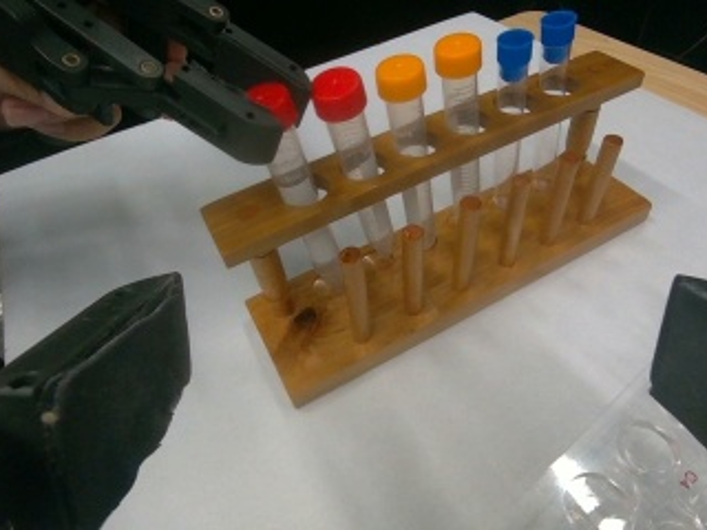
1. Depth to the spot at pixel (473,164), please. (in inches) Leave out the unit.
9.7
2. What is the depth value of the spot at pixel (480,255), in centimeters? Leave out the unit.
27.0
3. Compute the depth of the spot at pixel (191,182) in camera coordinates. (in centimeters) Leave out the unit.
37.8
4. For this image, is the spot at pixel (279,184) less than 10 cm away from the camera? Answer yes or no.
No
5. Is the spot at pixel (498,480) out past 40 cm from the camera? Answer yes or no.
No
